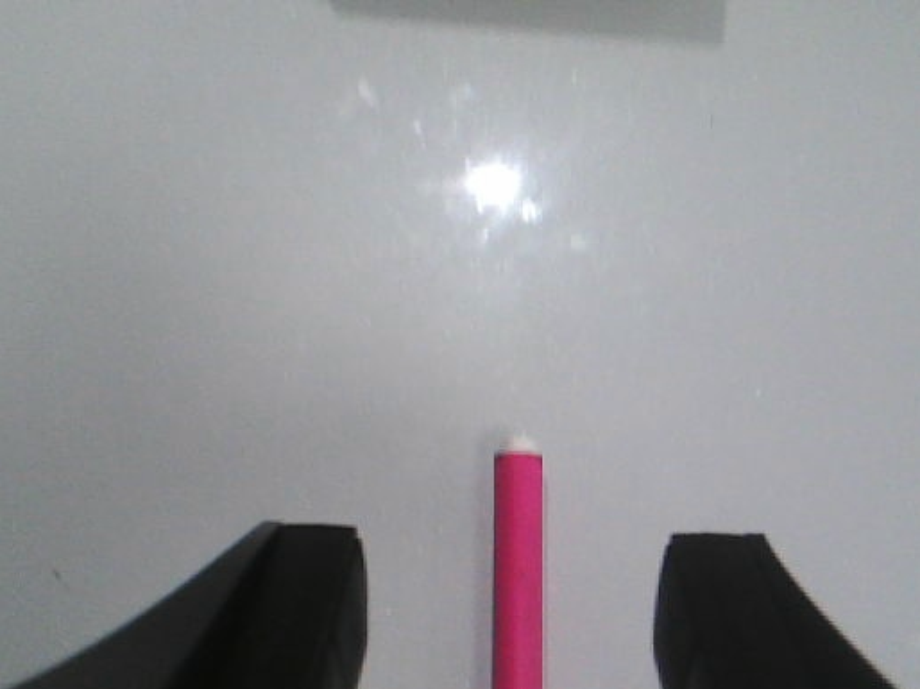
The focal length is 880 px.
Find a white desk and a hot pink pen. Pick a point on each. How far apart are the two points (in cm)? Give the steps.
White desk: pixel (800, 269), depth ~ 29.9 cm
Hot pink pen: pixel (519, 609), depth ~ 27.5 cm
Gap across the image ~ 14.5 cm
Depth gap = 29.9 - 27.5 = 2.4 cm
Straight-line distance = sqrt(gap across the image**2 + depth gap**2) = sqrt(14.5**2 + 2.4**2) = 14.7 cm
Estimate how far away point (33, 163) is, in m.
0.331
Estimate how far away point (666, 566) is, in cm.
10.8
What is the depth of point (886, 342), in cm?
29.0
